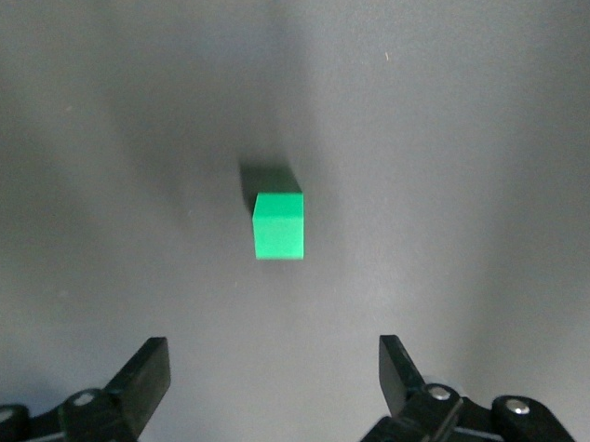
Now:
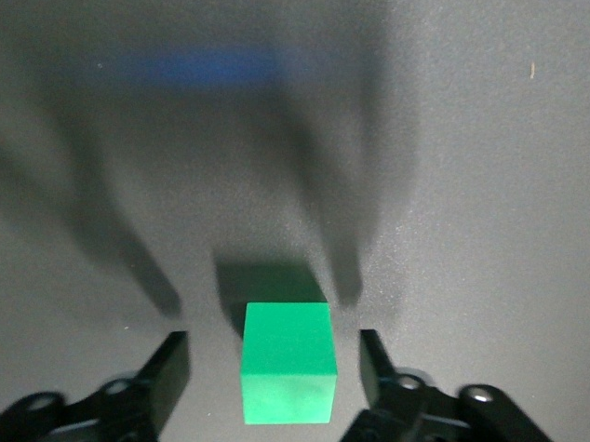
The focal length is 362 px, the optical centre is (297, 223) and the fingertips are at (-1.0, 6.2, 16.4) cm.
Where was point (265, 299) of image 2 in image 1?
[267, 190]
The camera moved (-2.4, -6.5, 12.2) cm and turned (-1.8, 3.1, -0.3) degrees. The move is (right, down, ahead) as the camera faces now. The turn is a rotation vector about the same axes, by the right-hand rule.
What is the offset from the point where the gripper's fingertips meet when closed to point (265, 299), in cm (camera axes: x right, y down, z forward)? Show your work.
In image 1: (267, 190)
Lens distortion: small
With the camera's turn undone = (267, 190) rotated by (1.8, -3.1, 0.3) degrees = (247, 178)
Disparity in y = 178 - 299 = -121 px
Pixels from centre = 178 - 223 = -45 px
Depth = (focal length * move down - pixels from centre * move ahead) / disparity = (362 * (-6.5) - (-45) * 12.2) / (-121) = (-2353 - (-549)) / (-121) = -1804 / (-121) = 14.9 cm
Right of the camera = (x - centre x) * depth / focal length = (265 - 297) * 14.9 / 362 = -1.3 cm
Down from the camera = (y - centre y) * depth / focal length = (299 - 223) * 14.9 / 362 = 3.1 cm
From the fingertips = (right, down, depth) - fingertips = (-1.3, 3.1, 14.9) - (-1.0, 6.2, 16.4) = (-0.3, -3.1, -1.5) cm
Between the fingers? no
